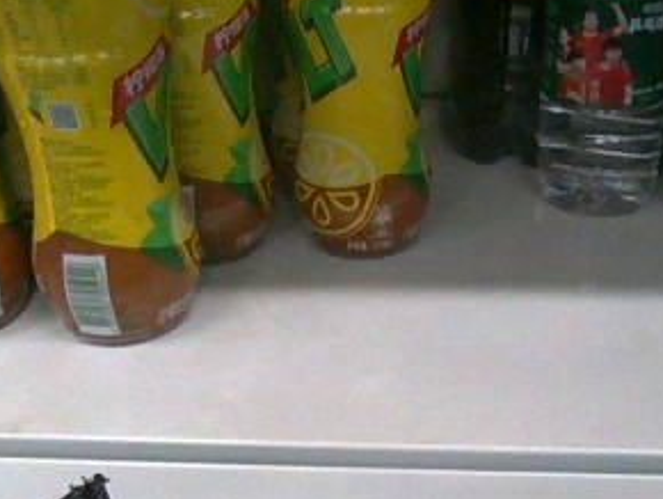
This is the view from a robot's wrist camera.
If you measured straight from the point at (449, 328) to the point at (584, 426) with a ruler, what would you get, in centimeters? About 8.3 centimeters
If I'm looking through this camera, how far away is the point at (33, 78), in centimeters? About 33.8 centimeters
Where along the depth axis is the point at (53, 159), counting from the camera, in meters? About 0.355 meters
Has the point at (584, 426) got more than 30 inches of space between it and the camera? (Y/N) N
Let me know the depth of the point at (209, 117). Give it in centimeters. About 41.9 centimeters
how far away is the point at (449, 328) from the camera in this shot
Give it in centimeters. About 39.8 centimeters
